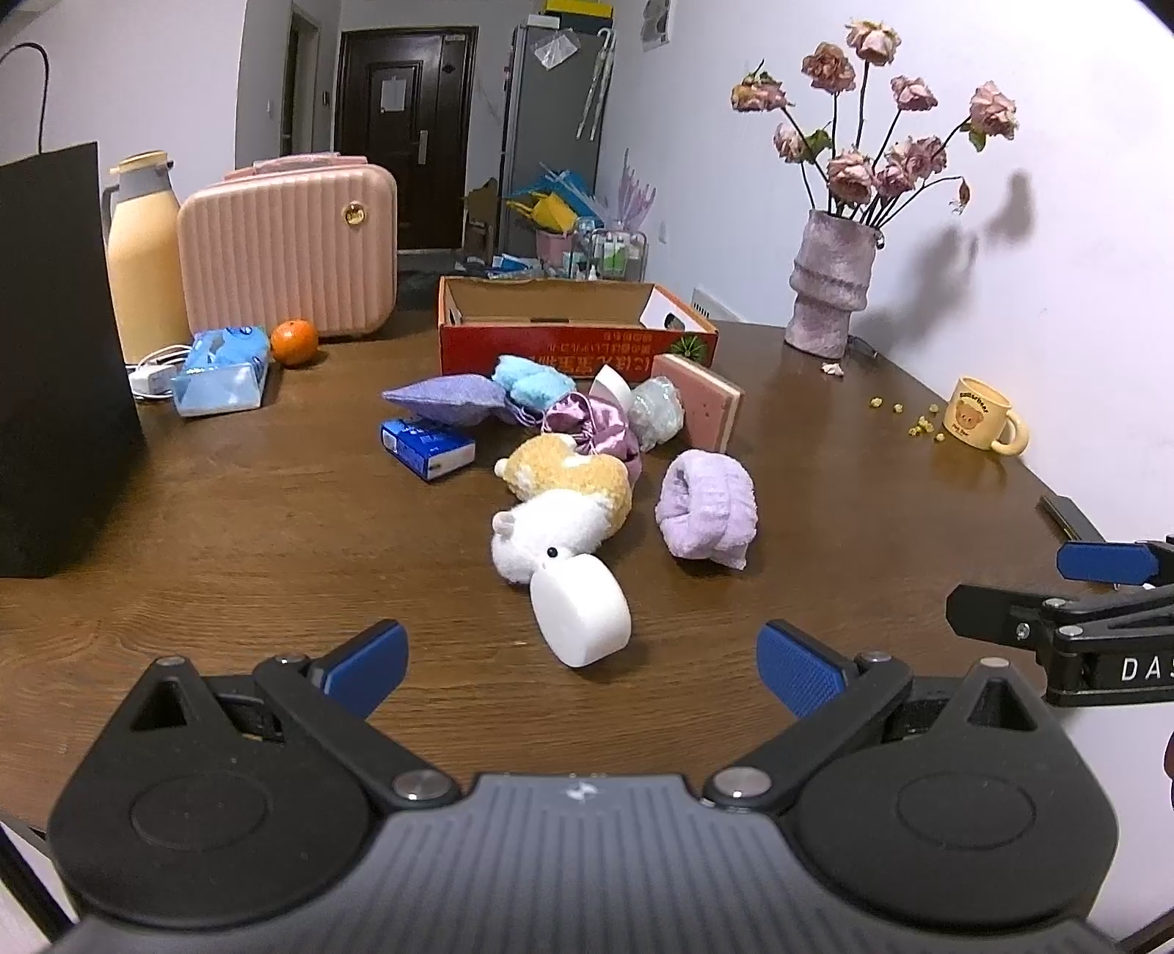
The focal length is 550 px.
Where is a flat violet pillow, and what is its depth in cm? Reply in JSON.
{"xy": [448, 397], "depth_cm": 43.0}
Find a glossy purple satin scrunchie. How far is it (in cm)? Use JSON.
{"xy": [595, 430], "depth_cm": 47.1}
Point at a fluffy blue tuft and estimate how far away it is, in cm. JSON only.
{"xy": [533, 382], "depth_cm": 52.2}
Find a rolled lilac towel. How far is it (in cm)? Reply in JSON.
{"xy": [706, 507], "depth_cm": 37.2}
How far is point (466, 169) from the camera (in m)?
4.20
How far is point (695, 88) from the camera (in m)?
1.60
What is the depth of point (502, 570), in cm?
35.0
